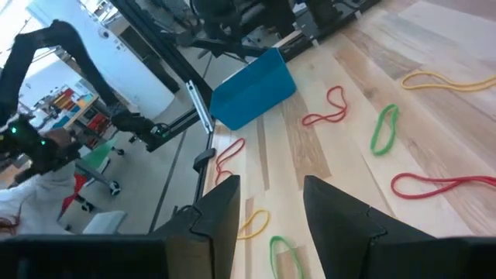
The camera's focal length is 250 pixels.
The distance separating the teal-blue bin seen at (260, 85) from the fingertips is 40.3 cm.
